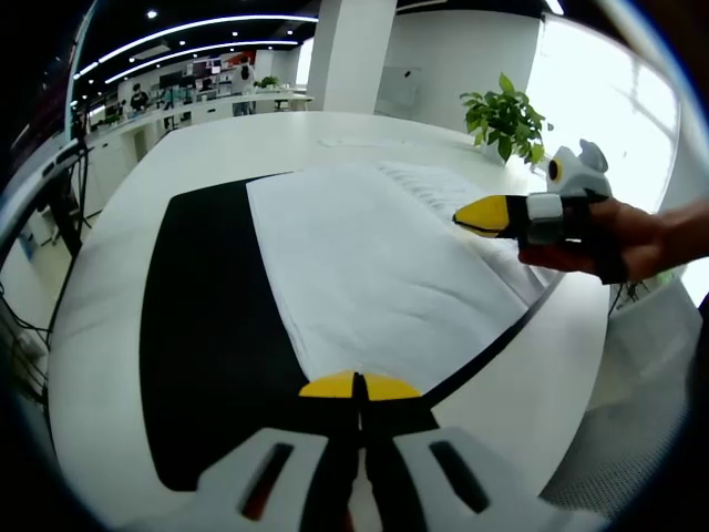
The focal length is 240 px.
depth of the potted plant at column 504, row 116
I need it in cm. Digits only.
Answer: 61.0
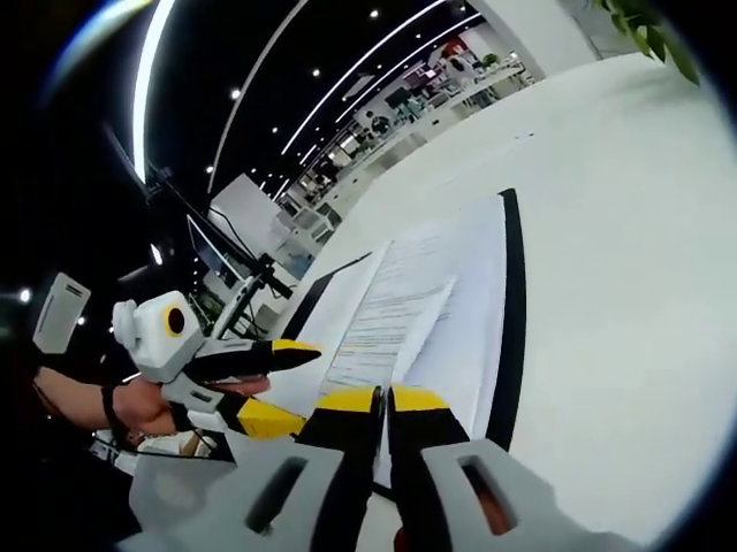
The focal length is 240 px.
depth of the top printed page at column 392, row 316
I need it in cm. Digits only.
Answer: 24.2
